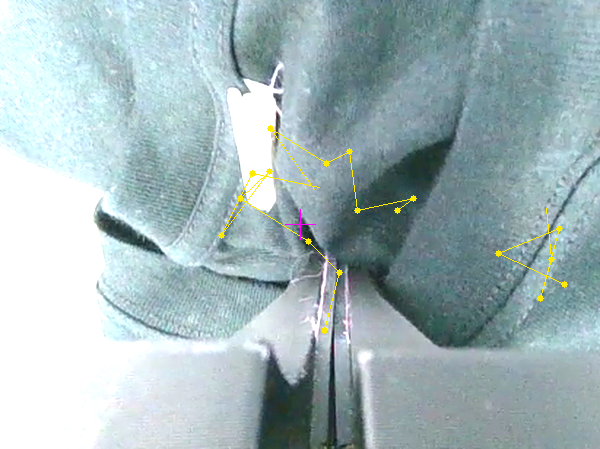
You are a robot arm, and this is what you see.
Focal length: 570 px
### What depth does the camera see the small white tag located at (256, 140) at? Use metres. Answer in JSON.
{"result_m": 0.130}

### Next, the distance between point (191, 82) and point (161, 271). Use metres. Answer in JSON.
{"result_m": 0.052}

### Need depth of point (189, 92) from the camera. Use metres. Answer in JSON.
{"result_m": 0.134}

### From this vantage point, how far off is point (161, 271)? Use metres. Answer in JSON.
{"result_m": 0.155}

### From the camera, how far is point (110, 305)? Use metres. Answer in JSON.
{"result_m": 0.165}

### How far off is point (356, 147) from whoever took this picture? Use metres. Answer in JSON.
{"result_m": 0.122}

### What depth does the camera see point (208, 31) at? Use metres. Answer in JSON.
{"result_m": 0.124}

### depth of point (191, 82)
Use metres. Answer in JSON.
{"result_m": 0.132}

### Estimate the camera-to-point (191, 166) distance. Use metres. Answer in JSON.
{"result_m": 0.140}

